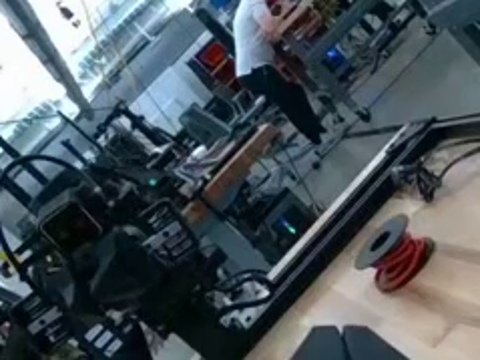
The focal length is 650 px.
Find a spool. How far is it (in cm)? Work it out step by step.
Pixel: (396, 252)
Edges: (373, 275), (413, 235)
Size in the image = √((413 - 373)² + (275 - 235)²) = 57 px
Physical size ≈ 5.5 cm
Depth = focal length × physical size / size in the image = 650 × 5.5 / 57 = 62.7 cm
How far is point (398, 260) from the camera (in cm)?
58.7
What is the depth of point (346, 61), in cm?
514.6
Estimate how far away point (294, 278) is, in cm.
77.5
